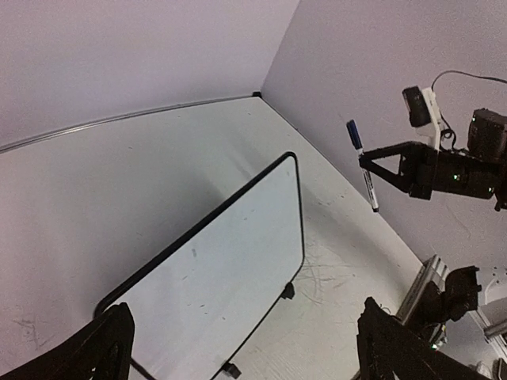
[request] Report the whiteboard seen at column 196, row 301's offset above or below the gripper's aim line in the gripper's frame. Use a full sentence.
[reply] The up/down move of the end effector in its own frame that lines it up with the whiteboard seen at column 196, row 301 is 11.5 centimeters down.
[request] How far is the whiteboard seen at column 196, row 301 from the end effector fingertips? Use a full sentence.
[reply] Right now, the whiteboard seen at column 196, row 301 is 16.3 centimeters from the gripper tips.
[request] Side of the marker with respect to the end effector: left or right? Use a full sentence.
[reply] To center on the marker, the arm must translate right.
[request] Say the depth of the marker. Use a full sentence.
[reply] The distance between the lens and the marker is 37.1 centimeters.
